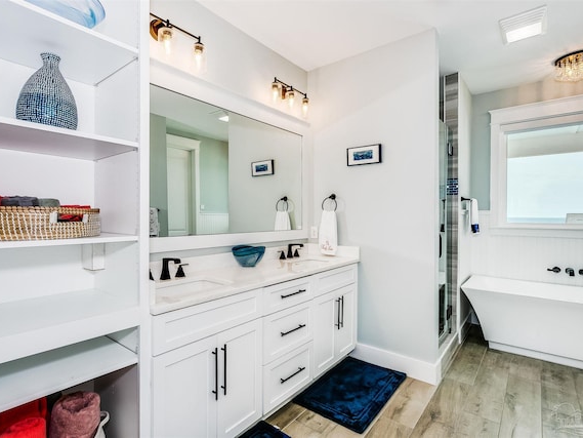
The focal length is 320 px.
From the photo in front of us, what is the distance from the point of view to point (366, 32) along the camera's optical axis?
2.45 meters

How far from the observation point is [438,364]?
2468 mm

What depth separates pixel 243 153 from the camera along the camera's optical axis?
7.98 ft

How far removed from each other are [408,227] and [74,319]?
2.23m

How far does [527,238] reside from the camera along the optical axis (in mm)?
3458

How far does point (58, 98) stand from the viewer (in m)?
1.15

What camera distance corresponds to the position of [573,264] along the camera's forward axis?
3.24 meters

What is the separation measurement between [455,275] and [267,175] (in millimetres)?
2084

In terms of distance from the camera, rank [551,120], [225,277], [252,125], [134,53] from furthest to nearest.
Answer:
[551,120] > [252,125] > [225,277] > [134,53]

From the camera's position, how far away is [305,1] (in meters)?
2.07

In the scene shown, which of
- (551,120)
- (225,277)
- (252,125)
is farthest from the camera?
(551,120)

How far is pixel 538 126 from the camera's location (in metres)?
3.39

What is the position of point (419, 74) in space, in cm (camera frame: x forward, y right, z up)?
(246, 97, 110)

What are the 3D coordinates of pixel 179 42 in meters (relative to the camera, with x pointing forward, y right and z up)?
(1.96, -0.70, 1.10)

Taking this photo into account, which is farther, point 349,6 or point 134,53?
point 349,6

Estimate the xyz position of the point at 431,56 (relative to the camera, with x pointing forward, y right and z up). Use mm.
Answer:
(2413, 1038, 1203)

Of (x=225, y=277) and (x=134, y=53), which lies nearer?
(x=134, y=53)

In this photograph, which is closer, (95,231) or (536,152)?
(95,231)

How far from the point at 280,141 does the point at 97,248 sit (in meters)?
1.74

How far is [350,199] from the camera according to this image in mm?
2811

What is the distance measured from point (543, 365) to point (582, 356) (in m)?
0.28

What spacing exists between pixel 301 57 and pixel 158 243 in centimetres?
202

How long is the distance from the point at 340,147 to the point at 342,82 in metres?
0.57
